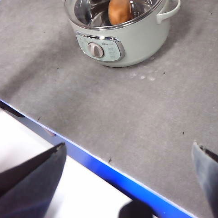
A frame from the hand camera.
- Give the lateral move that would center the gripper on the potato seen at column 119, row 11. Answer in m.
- 0.031 m left
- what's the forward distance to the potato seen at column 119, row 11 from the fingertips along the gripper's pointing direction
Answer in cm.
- around 43.1 cm
